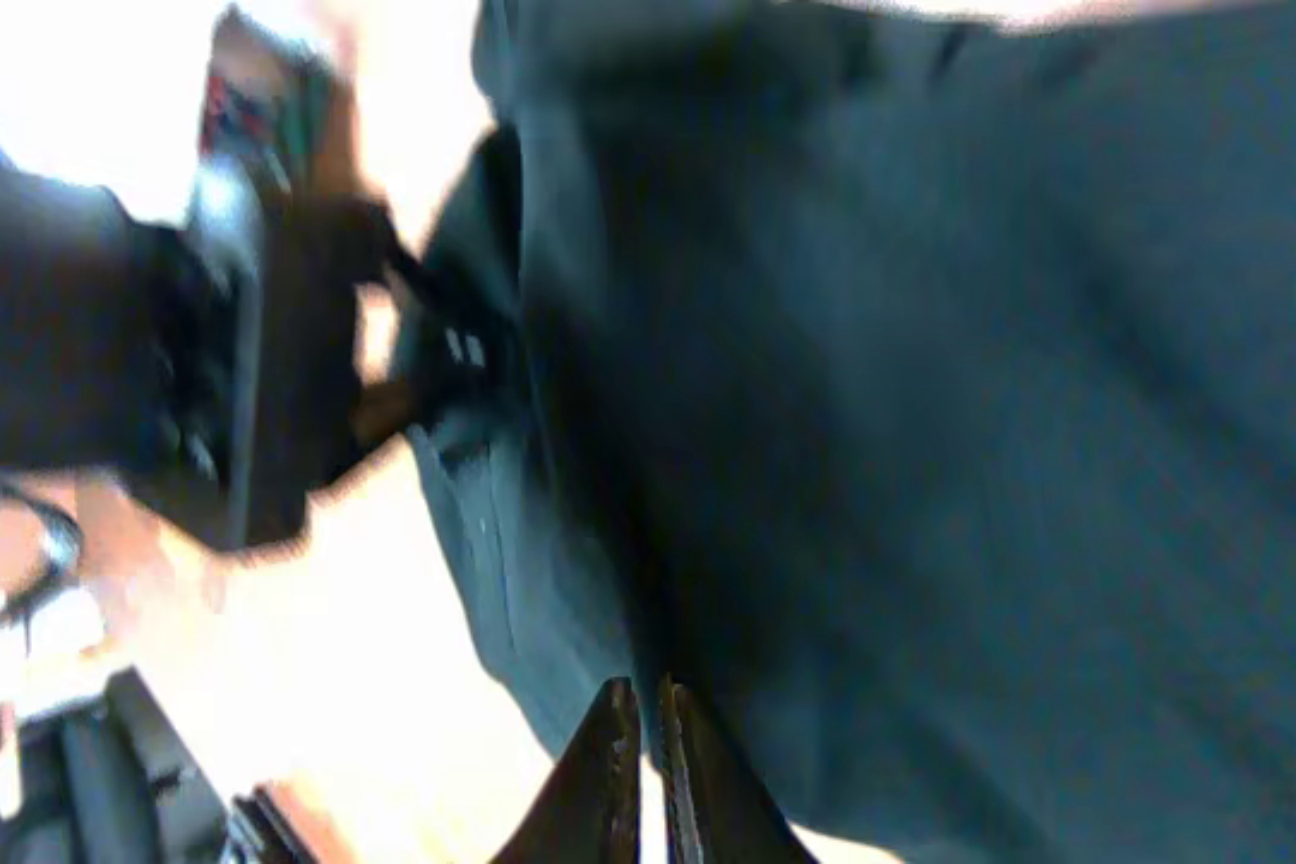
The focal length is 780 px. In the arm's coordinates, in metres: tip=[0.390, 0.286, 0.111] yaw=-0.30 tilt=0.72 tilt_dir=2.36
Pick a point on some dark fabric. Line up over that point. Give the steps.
Dark fabric: pixel (949, 452)
Where the gripper would land: (955, 540)
Offset right in the picture: about -0.002 m
Offset up in the picture: about 0.020 m
Picture right, in the arm's axes = (cos(yaw), sin(yaw)) = (cos(-0.30), sin(-0.30)) = (0.955, -0.296)
Picture up, in the arm's axes = (-sin(yaw), cos(yaw)) = (0.296, 0.955)
Move = offset right * picture right + offset up * picture up = -0.002 * (0.955, -0.296) + 0.020 * (0.296, 0.955) = (0.004, 0.020) m
Target = tip + move = (0.390, 0.286) + (0.004, 0.020) = (0.394, 0.306) m
Distance to move = sqrt(0.004^2 + 0.020^2) = 0.02040 m
Lined up before the move (within 0.02 m)? 0.02040 >= 0.02, so no
